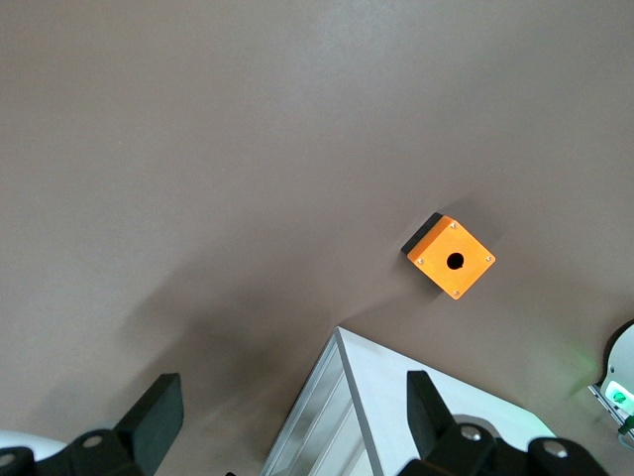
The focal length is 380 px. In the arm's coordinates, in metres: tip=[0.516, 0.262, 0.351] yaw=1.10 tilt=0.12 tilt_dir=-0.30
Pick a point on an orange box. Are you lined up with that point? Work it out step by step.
Orange box: at (443, 250)
Where the gripper would land: (302, 222)
Error right in the image: about 0.169 m
Error up in the image: about -0.026 m
Image right, in the arm's axes = (cos(yaw), sin(yaw)) = (cos(1.10), sin(1.10)) = (0.454, 0.891)
Image up, in the arm's axes = (-sin(yaw), cos(yaw)) = (-0.891, 0.454)
Move = error right * image right + error up * image up = 0.169 * (0.454, 0.891) + (-0.026) * (-0.891, 0.454) = (0.100, 0.139) m
Target = tip + move = (0.516, 0.262) + (0.100, 0.139) = (0.616, 0.401) m
Distance to move = sqrt(0.100^2 + 0.139^2) = 0.171 m
Lined up (within 0.02 m)? 0.171 >= 0.02, so no
